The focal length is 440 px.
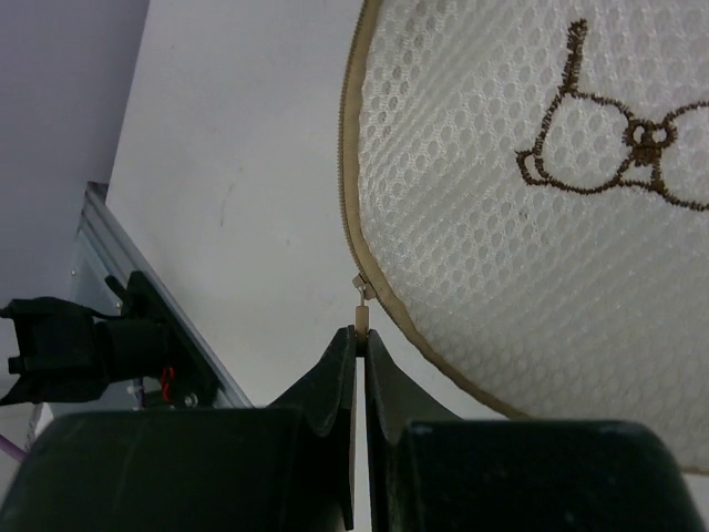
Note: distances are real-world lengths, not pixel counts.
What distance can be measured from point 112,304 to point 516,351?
586 millimetres

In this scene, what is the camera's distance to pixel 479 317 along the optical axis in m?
0.13

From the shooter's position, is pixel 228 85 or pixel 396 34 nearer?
pixel 396 34

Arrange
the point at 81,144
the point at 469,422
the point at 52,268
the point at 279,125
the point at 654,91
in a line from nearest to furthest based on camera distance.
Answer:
the point at 469,422
the point at 654,91
the point at 279,125
the point at 81,144
the point at 52,268

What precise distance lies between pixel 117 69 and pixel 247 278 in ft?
1.23

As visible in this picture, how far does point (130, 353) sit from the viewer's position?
0.42m

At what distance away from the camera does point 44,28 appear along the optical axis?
483 millimetres

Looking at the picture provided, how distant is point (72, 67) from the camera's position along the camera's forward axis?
519mm

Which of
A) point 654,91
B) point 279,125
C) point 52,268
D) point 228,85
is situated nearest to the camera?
point 654,91

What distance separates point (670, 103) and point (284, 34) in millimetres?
325

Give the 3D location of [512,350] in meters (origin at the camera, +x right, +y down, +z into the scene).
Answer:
(0.043, 0.023, 0.127)

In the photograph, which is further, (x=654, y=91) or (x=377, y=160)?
(x=377, y=160)

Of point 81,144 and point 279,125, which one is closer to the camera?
point 279,125

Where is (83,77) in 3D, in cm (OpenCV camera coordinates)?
(-34.6, -24.2, 53.2)

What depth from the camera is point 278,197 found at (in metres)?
0.36

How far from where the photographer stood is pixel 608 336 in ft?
0.38

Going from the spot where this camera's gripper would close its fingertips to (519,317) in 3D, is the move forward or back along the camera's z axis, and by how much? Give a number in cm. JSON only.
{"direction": "back", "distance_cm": 2.6}

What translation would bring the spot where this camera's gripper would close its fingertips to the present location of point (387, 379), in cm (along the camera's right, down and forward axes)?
(0.7, 0.6, -5.3)

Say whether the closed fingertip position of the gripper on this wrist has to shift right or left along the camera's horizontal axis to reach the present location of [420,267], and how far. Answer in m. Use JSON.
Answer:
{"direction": "right", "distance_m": 0.019}

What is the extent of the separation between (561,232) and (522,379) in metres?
0.04

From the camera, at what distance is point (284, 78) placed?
0.35 metres

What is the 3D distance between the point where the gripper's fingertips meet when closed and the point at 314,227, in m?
0.19

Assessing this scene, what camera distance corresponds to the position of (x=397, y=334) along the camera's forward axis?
0.28 m

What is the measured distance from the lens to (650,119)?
0.10 m

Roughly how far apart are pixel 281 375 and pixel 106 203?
0.41 metres

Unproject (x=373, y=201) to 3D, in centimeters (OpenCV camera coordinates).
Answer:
(0.3, -2.2, 13.4)

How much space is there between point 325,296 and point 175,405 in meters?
0.24
